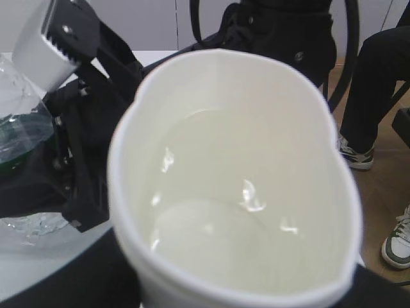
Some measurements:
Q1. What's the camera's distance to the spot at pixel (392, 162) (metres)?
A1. 1.431 metres

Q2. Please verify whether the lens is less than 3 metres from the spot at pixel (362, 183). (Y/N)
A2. Y

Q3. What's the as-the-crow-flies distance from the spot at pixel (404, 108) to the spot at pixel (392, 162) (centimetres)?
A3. 125.1 centimetres

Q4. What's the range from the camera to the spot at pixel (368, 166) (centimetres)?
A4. 136.1 centimetres

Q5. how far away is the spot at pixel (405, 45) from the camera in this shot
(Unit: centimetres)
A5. 106.0 centimetres

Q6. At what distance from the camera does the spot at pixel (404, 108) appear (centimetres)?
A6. 35.3 centimetres

